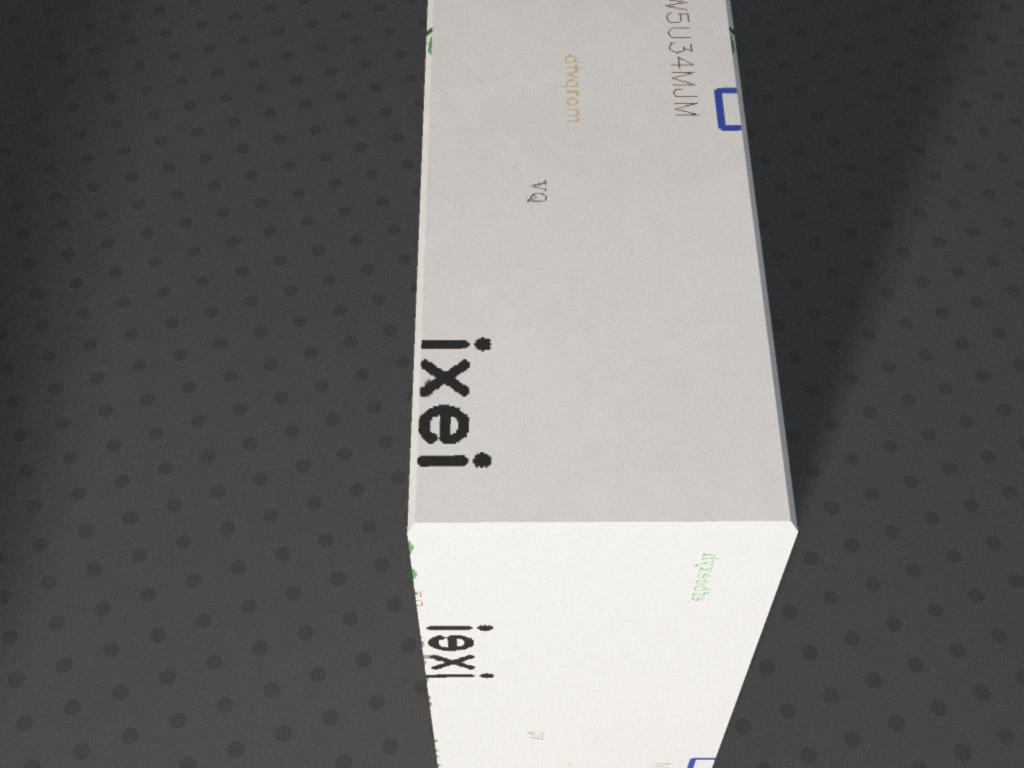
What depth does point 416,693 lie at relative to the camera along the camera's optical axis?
1.036 feet

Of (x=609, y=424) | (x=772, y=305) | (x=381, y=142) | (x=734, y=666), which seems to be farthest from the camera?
(x=381, y=142)

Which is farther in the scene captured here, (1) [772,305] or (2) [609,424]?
(1) [772,305]

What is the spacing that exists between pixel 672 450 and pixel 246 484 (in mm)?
207

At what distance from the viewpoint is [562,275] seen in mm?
168

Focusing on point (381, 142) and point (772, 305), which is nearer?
point (772, 305)

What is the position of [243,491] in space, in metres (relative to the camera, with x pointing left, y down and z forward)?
(0.064, 0.026, 0.344)

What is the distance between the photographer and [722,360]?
16.1 cm

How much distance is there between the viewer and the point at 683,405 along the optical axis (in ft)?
0.52

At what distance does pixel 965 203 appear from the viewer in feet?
1.29

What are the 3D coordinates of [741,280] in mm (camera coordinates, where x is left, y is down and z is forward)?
(-27, -12, 168)

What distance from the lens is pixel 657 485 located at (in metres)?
0.15

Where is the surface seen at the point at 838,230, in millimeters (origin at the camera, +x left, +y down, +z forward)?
(-88, -41, 387)

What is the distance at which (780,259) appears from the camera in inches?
15.04

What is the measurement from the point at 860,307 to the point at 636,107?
0.21 metres

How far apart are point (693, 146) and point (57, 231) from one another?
0.25 meters

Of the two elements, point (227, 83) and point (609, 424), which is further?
point (227, 83)

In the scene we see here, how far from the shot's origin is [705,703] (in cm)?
19.3

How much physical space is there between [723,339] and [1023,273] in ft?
0.80

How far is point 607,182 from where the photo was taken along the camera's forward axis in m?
0.18

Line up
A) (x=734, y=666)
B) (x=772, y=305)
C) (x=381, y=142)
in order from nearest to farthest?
(x=734, y=666) < (x=772, y=305) < (x=381, y=142)

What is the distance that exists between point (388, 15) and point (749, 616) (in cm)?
30.5

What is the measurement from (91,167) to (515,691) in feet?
0.86
